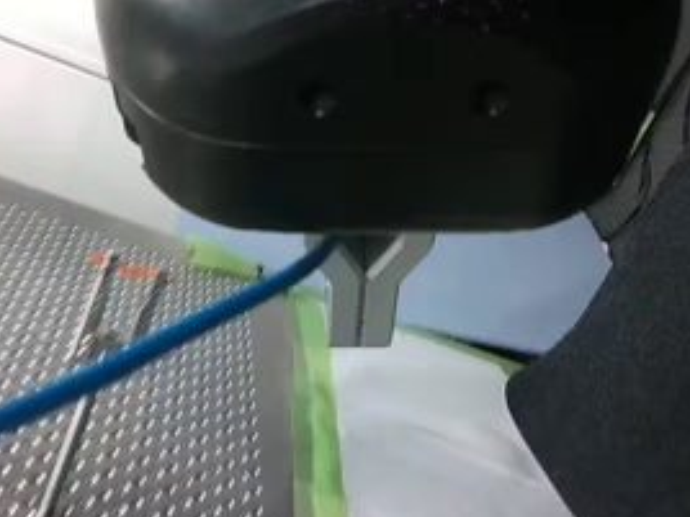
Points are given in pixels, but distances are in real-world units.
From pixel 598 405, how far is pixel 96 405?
1.728 feet

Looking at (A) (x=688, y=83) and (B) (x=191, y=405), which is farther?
(A) (x=688, y=83)

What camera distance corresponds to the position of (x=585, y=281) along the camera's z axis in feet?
3.79

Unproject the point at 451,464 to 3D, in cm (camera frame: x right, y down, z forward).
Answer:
(9.4, 18.1, 68.6)

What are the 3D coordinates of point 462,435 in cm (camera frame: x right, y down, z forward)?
(11.1, 16.8, 74.2)

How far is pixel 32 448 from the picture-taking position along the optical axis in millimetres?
467

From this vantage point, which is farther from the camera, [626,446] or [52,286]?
[626,446]

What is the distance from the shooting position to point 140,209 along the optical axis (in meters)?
1.29

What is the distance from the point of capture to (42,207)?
0.78 meters

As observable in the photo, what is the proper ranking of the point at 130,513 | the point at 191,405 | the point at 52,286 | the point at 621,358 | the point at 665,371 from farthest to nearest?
the point at 621,358 → the point at 665,371 → the point at 52,286 → the point at 191,405 → the point at 130,513

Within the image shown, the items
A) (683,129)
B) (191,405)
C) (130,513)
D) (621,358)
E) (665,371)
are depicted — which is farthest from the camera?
(683,129)

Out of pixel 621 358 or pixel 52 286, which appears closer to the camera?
pixel 52 286

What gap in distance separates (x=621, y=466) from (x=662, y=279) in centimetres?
19.1

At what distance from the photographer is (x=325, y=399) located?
674 millimetres

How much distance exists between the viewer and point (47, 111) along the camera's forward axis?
1.22m

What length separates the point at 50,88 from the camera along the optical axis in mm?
1208

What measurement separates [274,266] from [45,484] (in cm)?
49.9

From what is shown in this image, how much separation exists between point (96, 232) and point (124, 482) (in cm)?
36.0

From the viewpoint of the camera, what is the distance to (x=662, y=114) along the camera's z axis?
1236 mm

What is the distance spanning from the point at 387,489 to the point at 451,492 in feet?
0.24

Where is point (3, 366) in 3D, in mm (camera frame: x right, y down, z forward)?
(-234, 74, 525)

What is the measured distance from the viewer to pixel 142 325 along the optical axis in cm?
64.4

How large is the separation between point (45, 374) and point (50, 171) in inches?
31.15
